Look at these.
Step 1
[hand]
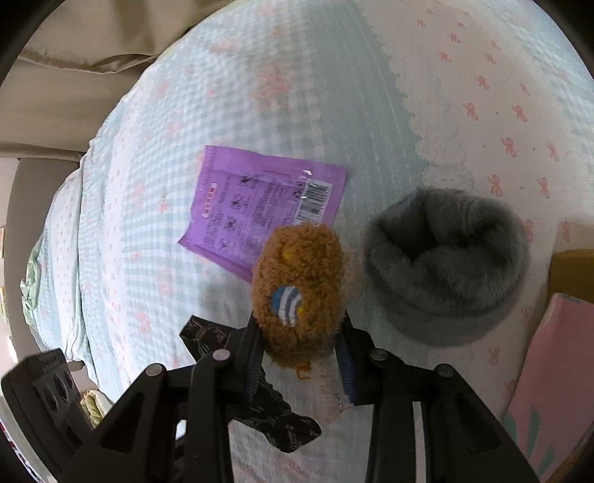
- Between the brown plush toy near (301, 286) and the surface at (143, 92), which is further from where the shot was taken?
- The surface at (143, 92)
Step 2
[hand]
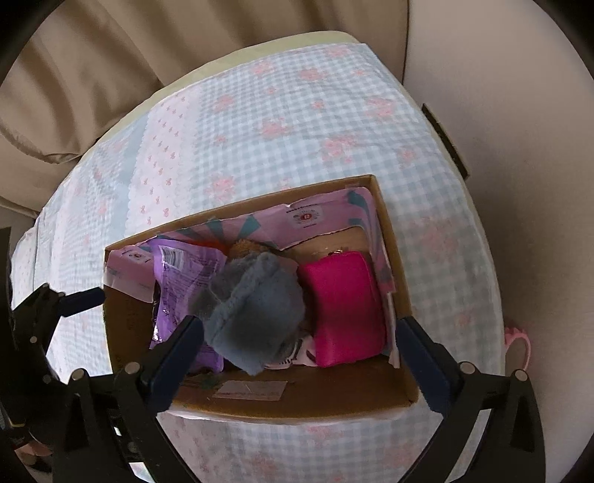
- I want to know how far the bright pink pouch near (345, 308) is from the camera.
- 17.9 centimetres
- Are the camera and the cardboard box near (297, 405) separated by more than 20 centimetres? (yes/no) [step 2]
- No
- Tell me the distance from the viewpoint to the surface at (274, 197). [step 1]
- 16.5 centimetres
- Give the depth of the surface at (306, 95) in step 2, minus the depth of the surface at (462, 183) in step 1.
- 19.4 centimetres
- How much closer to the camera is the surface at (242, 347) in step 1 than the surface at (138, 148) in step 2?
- 29.3 centimetres
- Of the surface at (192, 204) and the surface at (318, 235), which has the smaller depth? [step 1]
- The surface at (318, 235)
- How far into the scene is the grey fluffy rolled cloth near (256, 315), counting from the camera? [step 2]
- 16.3 centimetres
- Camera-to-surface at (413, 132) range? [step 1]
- 12.1 centimetres
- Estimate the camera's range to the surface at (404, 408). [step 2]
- 10.7 centimetres
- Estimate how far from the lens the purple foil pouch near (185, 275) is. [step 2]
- 20.2 centimetres
